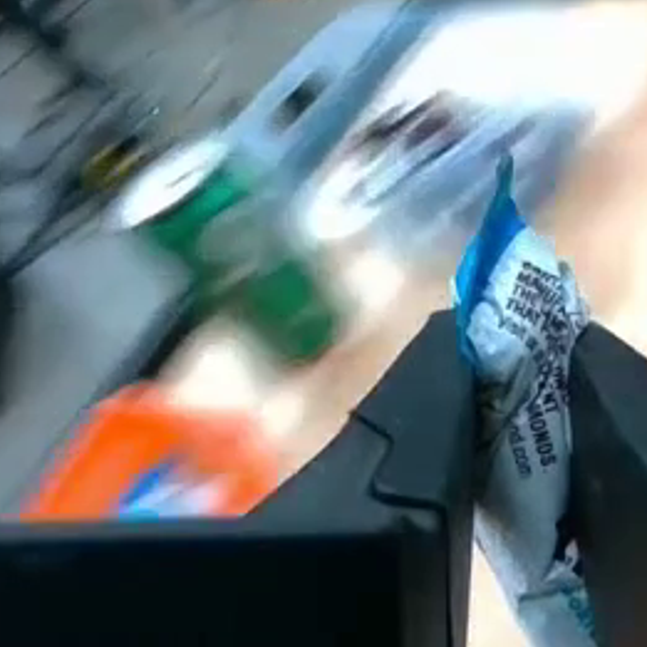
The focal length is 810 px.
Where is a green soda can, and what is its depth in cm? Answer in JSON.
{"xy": [192, 204], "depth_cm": 36.6}
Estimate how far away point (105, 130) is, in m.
2.96
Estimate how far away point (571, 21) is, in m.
0.57
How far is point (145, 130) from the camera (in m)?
2.96
